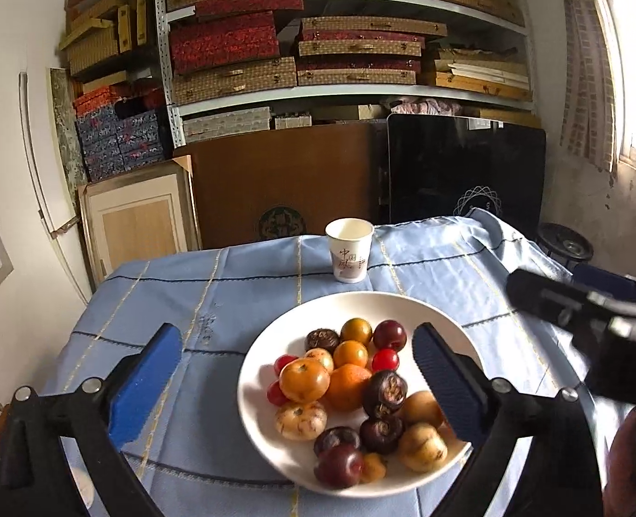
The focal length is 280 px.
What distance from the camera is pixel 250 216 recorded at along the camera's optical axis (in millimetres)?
1242

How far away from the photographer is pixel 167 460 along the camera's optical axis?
203 millimetres

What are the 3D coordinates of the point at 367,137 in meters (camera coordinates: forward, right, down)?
(1.141, 0.224, -0.520)

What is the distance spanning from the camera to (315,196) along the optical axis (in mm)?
1238

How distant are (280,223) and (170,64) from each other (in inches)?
35.35

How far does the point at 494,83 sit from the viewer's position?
1.000 meters

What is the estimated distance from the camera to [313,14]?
1.082m

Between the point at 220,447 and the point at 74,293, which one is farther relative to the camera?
the point at 74,293

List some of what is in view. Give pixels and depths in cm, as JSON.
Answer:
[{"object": "fruits", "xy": [346, 386], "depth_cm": 23.8}, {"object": "blue-clothed tabletop", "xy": [218, 299], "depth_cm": 43.0}, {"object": "paper cup", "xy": [349, 250], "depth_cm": 41.3}, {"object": "white plate", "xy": [397, 307], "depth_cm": 35.5}]

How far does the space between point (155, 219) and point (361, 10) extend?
1.523 m

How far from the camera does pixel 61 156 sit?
2.948 ft

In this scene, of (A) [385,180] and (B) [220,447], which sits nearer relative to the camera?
(B) [220,447]

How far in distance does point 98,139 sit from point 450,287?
1.607m

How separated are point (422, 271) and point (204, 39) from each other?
111.1 cm

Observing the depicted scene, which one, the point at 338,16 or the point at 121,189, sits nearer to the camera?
the point at 338,16

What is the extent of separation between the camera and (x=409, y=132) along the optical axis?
1054 mm

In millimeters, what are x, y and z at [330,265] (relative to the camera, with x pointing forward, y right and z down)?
(491, 22, 13)

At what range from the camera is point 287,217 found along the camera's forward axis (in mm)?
1269
